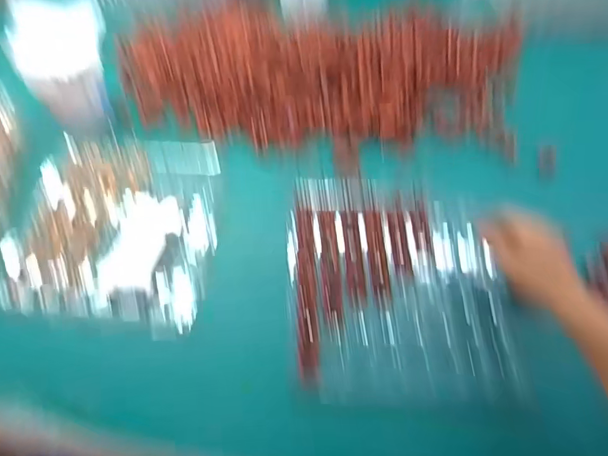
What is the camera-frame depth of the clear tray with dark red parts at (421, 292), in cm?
55.5
